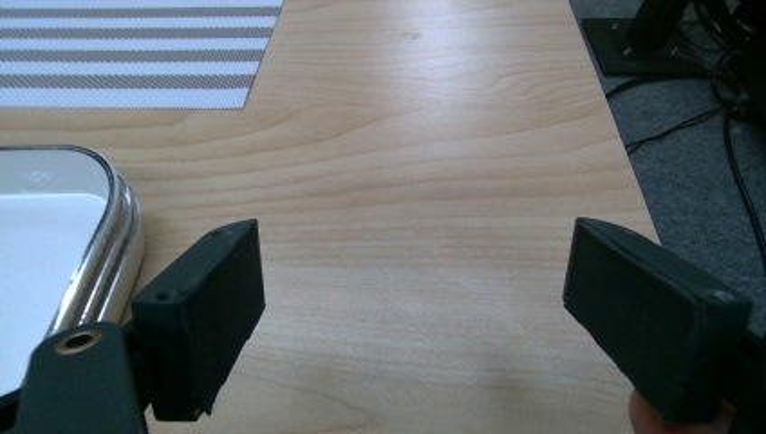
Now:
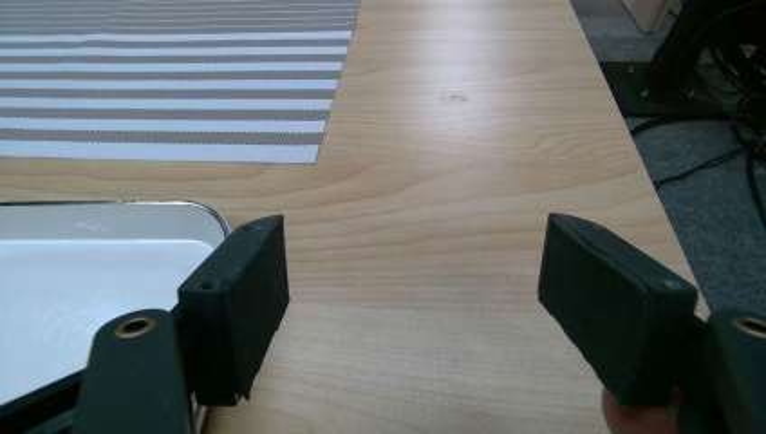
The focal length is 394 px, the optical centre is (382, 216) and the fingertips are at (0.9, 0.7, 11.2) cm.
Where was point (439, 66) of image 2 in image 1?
[391, 1]
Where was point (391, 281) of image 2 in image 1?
[318, 236]
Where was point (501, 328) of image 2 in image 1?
[437, 285]
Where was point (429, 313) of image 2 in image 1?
[358, 271]
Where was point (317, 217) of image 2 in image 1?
[240, 168]
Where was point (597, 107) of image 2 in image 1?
[562, 44]
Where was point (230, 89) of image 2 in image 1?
[151, 28]
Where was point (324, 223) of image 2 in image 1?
[247, 174]
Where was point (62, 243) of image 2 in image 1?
out of view
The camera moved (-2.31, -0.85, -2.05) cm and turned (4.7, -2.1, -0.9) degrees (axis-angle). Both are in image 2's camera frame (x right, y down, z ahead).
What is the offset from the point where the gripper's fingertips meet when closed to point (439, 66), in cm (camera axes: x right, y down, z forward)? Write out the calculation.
Match in image 1: (391, 1)
Lens distortion: small
Without the rotation = (391, 1) rotated by (-4.7, 2.1, 0.9) degrees = (408, 41)
Shift in x = 408 - 439 = -31 px
Pixels from centre = 408 - 382 = 26 px
Depth = (focal length * move right - pixels from centre * move ahead) / shift = (394 * (-2.31) - 26 * (-2.05)) / (-31) = (-910.14 - (-53.3)) / (-31) = -856.84 / (-31) = 27.6 cm
Right of the camera = (x - centre x) * depth / focal length = (439 - 382) * 27.6 / 394 = 4.0 cm
Down from the camera = (y - centre y) * depth / focal length = (66 - 216) * 27.6 / 394 = -10.5 cm
Offset = (right, down, depth) - fingertips = (4.0, -10.5, 27.6) - (0.9, 0.7, 11.2) = (3.1, -11.2, 16.4) cm
Would closing now pinch that exact spot? no
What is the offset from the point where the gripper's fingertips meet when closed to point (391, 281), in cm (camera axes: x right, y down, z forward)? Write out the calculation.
Match in image 1: (318, 236)
Lens distortion: small
Without the rotation = (318, 236) rotated by (-4.7, 2.1, 0.9) degrees = (332, 268)
Shift in x = 332 - 391 = -59 px
Pixels from centre = 332 - 382 = -50 px
Depth = (focal length * move right - pixels from centre * move ahead) / shift = (394 * (-2.31) - (-50) * (-2.05)) / (-59) = (-910.14 - 102.5) / (-59) = -1012.64 / (-59) = 17.2 cm
Right of the camera = (x - centre x) * depth / focal length = (391 - 382) * 17.2 / 394 = 0.4 cm
Down from the camera = (y - centre y) * depth / focal length = (281 - 216) * 17.2 / 394 = 2.8 cm
Offset = (right, down, depth) - fingertips = (0.4, 2.8, 17.2) - (0.9, 0.7, 11.2) = (-0.5, 2.1, 6.0) cm
Would closing now pinch that exact spot? no
